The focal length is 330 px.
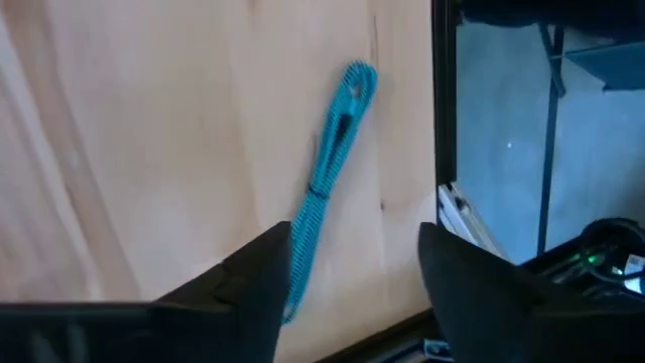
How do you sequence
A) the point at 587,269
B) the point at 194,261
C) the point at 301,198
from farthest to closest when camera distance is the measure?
the point at 587,269 → the point at 301,198 → the point at 194,261

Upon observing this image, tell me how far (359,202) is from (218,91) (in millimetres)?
121

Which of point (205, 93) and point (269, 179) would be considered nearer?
point (205, 93)

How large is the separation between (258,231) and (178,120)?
0.264ft

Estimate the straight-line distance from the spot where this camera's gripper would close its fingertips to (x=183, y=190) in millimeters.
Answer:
115

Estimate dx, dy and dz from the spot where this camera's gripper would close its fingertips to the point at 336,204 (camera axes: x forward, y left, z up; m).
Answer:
(0.120, 0.002, 0.005)

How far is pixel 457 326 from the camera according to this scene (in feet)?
0.260

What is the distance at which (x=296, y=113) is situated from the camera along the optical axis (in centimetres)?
20.4

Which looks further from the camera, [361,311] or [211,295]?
[361,311]

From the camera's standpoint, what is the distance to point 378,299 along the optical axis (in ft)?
0.869

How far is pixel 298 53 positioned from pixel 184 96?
0.071 metres

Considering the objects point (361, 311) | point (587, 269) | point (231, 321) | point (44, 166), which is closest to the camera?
point (231, 321)

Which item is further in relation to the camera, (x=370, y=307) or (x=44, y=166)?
(x=370, y=307)

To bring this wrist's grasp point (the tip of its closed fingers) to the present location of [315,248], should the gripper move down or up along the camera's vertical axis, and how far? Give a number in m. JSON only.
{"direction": "down", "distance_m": 0.025}

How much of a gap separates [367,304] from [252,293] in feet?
0.702

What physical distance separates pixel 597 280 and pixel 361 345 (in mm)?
294

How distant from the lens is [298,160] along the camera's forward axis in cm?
21.0

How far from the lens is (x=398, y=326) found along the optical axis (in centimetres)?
28.0

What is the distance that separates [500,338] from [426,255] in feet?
0.108

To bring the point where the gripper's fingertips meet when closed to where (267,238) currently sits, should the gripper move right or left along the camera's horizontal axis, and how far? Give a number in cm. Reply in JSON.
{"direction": "left", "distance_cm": 2.6}

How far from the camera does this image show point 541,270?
35.6cm

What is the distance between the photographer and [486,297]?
0.067 meters

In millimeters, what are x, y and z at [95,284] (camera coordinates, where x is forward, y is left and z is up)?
(168, 120, -52)

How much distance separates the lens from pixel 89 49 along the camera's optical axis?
15.1 cm

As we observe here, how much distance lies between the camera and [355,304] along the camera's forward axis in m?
0.254

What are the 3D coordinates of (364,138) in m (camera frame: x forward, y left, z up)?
(0.230, -0.028, 0.032)

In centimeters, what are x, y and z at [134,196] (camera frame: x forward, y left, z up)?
(17.0, 10.0, -0.6)
